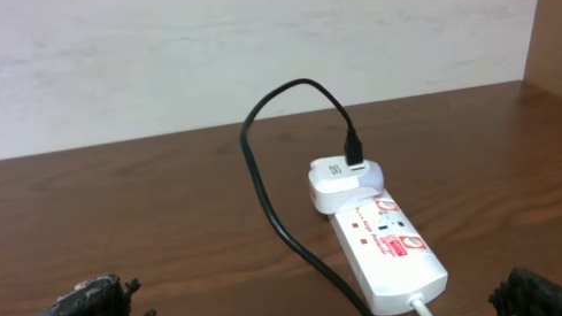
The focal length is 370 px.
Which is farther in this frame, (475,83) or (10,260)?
(475,83)

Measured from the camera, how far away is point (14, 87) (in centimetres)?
55.2

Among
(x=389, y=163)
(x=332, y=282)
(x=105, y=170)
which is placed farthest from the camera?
(x=105, y=170)

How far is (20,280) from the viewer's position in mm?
358

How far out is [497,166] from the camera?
1.416ft

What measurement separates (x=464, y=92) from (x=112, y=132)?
0.595m

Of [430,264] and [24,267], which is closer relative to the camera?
[430,264]

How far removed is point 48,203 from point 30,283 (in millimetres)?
143

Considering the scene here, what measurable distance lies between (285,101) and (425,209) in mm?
319

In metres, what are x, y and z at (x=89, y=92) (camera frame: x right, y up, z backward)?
(-0.281, 0.096, -0.570)

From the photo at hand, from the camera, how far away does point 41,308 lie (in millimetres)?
323

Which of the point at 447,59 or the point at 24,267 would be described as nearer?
the point at 24,267

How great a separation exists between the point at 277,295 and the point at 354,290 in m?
0.063

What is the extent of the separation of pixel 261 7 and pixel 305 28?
0.235 feet

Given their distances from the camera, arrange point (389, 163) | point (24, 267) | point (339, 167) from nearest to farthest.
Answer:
point (339, 167) < point (24, 267) < point (389, 163)

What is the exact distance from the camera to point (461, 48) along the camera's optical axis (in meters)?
0.626

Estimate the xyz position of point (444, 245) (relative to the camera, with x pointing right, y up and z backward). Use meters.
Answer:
(0.149, -0.080, -0.328)

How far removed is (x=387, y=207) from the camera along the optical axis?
34.0cm

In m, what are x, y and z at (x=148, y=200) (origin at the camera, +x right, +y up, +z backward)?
(-0.156, -0.051, -0.451)

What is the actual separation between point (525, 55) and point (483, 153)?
0.328 m

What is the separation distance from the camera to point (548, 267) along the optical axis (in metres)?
0.290

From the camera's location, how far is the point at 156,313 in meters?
0.303

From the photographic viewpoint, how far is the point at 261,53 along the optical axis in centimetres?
58.0
